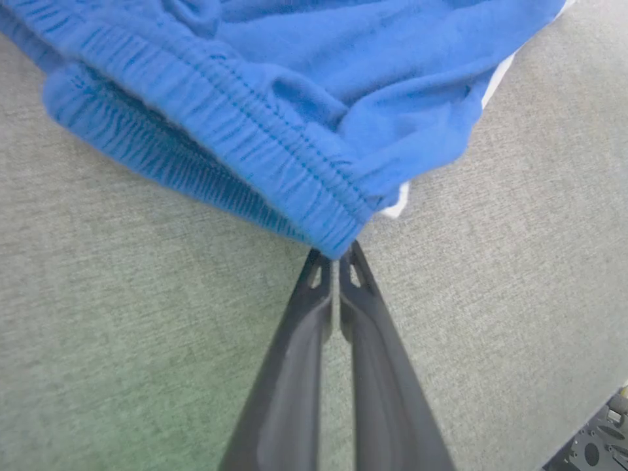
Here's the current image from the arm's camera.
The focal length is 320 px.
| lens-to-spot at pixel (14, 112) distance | 9.7 centimeters |
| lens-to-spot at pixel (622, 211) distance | 18.1 centimeters |
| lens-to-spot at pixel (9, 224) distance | 9.1 centimeters |
